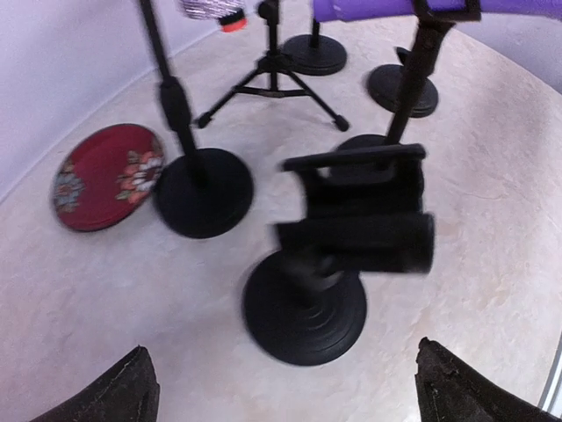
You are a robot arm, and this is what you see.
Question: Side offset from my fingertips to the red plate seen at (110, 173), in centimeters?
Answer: From here, 21.1 centimeters to the left.

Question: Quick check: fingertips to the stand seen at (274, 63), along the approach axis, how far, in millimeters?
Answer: Around 329 millimeters forward.

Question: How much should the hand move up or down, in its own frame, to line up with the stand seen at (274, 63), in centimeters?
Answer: It's 9.5 centimeters up.

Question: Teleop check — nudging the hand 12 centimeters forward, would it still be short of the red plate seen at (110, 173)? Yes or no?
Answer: Yes.

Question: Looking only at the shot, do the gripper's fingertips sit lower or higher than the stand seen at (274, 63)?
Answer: In the shot, the gripper's fingertips appear lower than the stand seen at (274, 63).

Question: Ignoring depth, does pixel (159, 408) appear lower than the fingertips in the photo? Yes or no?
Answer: Yes.

